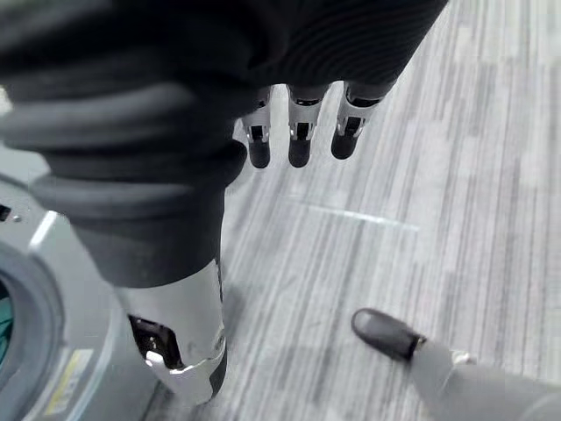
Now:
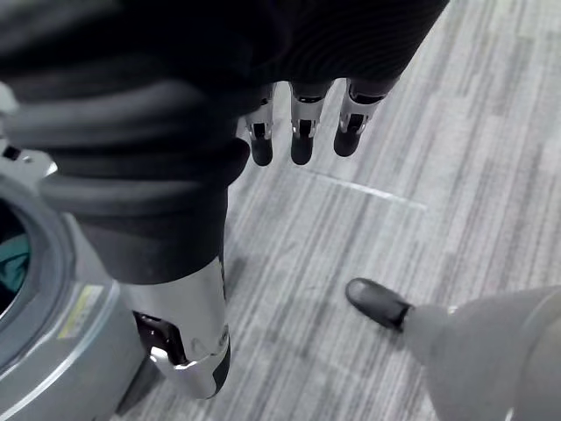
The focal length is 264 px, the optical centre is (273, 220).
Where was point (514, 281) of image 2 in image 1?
[515, 294]
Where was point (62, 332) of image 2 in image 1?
[50, 407]
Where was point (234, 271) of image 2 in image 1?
[233, 313]
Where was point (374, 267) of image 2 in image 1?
[377, 294]
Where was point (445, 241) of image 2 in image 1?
[444, 261]
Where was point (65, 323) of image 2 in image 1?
[52, 396]
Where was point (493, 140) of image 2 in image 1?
[473, 160]
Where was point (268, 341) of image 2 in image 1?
[276, 389]
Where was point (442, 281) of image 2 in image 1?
[447, 303]
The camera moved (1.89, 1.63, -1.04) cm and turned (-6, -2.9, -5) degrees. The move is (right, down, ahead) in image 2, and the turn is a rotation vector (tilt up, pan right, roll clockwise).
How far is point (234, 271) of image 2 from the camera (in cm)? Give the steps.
Same point in image 1: (233, 313)
Lens distortion: small
With the camera's turn undone = (233, 313) rotated by (6, 2.9, 5) degrees = (241, 279)
Disparity in y = 279 − 271 = 8 px, too small to triangulate
Depth ≈ 64.7 cm
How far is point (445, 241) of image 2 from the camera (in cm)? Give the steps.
Same point in image 1: (444, 261)
Lens distortion: small
With the camera's turn undone = (444, 261) rotated by (6, 2.9, 5) degrees = (458, 250)
Disparity in x = 458 − 445 = 13 px
Pixels from centre = 458 − 273 = 185 px
Depth = (focal length × move right − pixels from centre × move ahead) ÷ disparity = (264 × 1.89 − 185 × (-1.04)) ÷ 13 = (498.96 − (-192.4)) ÷ 13 = 691.36 ÷ 13 = 53.2 cm
